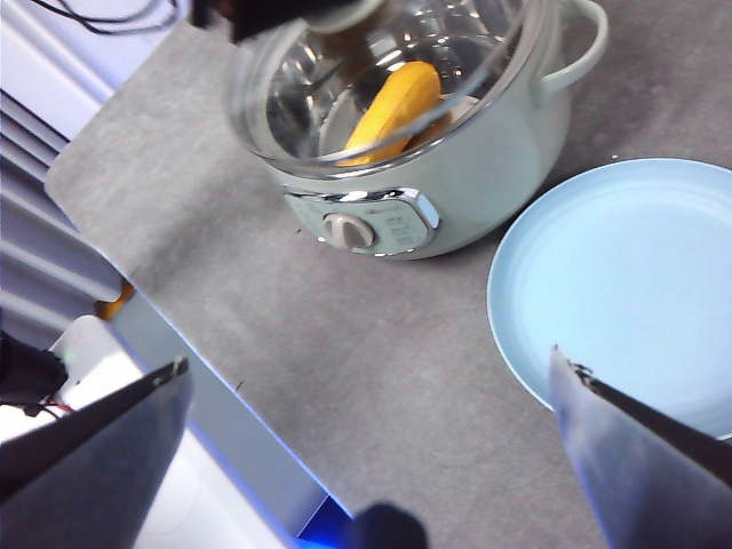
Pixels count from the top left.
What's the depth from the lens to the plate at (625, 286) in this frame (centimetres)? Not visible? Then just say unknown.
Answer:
About 36.0 centimeters from the camera.
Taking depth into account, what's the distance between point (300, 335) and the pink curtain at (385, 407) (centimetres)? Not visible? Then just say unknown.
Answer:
unknown
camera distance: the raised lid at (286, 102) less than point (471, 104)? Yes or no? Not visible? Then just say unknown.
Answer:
no
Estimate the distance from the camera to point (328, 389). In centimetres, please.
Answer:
Somewhere near 42.6 centimeters.
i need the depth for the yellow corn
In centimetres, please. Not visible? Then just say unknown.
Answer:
Roughly 41.0 centimeters from the viewpoint.
